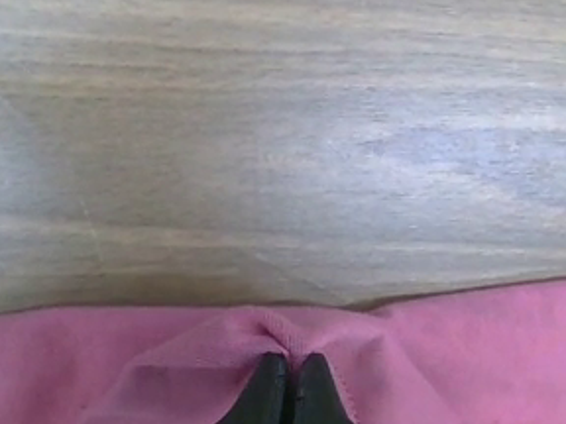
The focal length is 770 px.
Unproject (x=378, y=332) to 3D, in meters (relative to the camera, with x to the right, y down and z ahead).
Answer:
(0.028, 0.035, 0.222)

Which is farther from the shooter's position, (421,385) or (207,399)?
(421,385)

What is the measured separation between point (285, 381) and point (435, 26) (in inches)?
5.31

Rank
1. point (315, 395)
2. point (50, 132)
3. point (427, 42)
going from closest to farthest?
point (315, 395), point (50, 132), point (427, 42)

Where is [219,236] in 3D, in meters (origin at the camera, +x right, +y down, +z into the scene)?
(-0.017, 0.007, 0.213)

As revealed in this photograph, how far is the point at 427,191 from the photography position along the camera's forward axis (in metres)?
0.23

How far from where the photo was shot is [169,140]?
20.8cm

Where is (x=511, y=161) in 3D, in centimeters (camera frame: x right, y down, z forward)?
(7.0, -1.5, 23.4)

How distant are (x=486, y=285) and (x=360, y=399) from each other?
5.4cm

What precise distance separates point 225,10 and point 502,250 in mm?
109

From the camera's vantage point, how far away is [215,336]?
0.21 metres

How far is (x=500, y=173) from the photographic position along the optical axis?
0.23 meters

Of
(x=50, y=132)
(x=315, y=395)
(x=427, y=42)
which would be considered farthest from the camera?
(x=427, y=42)

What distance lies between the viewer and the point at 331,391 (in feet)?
0.39

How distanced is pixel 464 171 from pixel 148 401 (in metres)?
0.11

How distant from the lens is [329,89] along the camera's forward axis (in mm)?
217

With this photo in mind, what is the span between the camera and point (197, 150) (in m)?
0.21

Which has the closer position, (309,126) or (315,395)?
(315,395)

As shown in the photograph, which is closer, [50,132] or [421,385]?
[50,132]

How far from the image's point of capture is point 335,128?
219 millimetres

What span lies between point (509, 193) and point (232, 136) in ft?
0.29

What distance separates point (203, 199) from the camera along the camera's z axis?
0.21 metres

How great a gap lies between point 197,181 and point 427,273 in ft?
0.24
